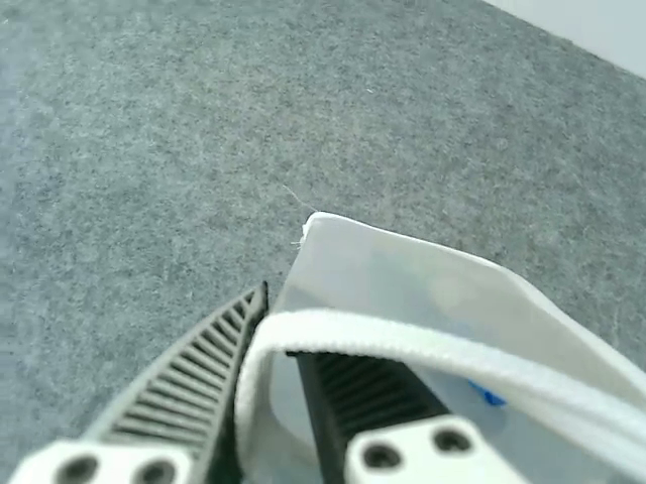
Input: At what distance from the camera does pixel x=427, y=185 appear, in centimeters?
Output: 30.4 cm.
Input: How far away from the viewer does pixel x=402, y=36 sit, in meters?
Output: 0.348 m.
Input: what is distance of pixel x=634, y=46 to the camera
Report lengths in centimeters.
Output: 36.1 cm.
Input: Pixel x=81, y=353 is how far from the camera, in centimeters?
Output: 25.0 cm.
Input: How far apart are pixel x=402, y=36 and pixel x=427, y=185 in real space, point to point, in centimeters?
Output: 12.7 cm.
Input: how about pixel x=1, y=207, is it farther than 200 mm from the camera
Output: Yes.
